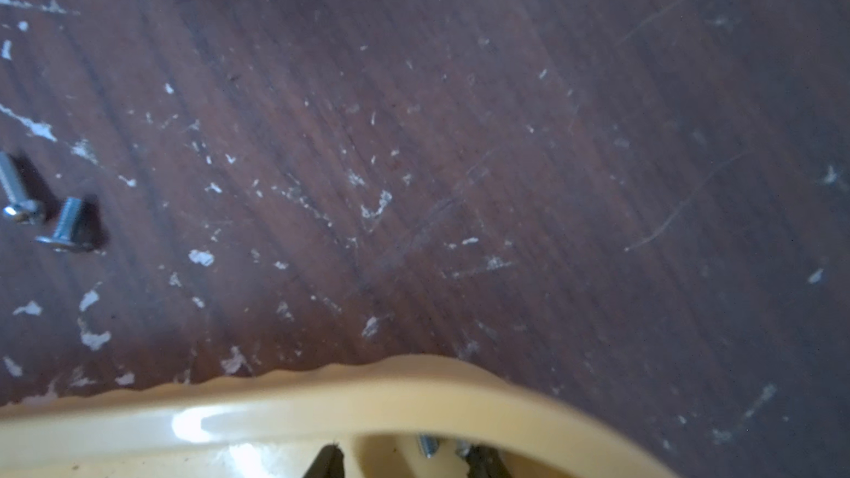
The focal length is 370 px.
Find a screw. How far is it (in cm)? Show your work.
Position in the image: (23, 210)
Edge pixels: (12, 159), (26, 222)
Apparent span = sqrt((26 - 12)^2 + (222 - 159)^2) = 65 px
Physical span: about 1.9 cm
Distance = focal length * physical span / apparent span = 370 * 1.9 / 65 = 10.8 cm
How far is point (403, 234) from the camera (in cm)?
10.7
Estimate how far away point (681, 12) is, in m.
0.102
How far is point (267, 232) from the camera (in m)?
0.110
